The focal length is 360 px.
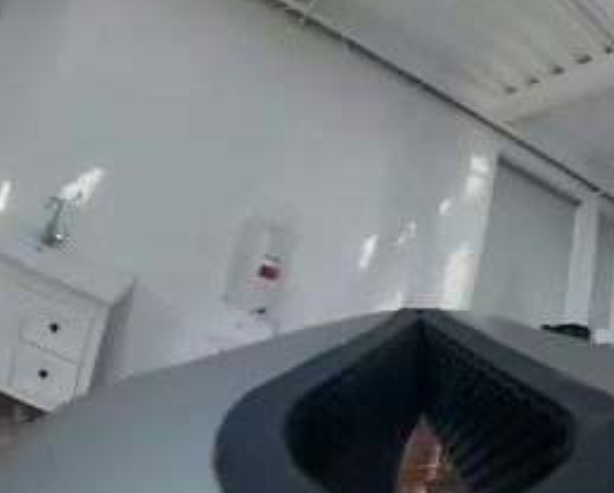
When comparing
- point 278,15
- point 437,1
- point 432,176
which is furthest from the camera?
point 432,176

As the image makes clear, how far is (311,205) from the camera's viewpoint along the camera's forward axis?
240.6cm

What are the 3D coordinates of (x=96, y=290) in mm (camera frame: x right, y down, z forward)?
(-942, 229, 1643)

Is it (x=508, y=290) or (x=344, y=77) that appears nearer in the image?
(x=344, y=77)

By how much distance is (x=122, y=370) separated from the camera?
2.153m

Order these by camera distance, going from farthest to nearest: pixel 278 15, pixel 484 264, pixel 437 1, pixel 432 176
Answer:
1. pixel 484 264
2. pixel 432 176
3. pixel 278 15
4. pixel 437 1

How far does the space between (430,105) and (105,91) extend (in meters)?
2.337

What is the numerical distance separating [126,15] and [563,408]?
2.716m

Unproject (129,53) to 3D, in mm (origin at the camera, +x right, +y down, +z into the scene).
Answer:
(-1177, -1105, 2024)

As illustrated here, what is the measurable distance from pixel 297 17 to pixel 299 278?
1.835 m

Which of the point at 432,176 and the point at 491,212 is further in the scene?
the point at 491,212

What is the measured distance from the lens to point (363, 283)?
8.324 feet

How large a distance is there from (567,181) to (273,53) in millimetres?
3313

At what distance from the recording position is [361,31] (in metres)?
2.225

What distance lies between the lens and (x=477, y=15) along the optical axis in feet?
5.794

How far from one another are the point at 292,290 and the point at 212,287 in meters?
0.490

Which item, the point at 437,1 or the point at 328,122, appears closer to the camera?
the point at 437,1

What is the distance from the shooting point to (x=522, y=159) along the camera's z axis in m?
2.960

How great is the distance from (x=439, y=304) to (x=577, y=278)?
208.5 centimetres

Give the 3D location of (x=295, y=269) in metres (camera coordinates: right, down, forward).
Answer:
(-0.076, 0.144, 2.398)

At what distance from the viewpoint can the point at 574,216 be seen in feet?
11.359

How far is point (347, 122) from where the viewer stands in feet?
7.998

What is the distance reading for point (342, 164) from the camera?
2448 millimetres
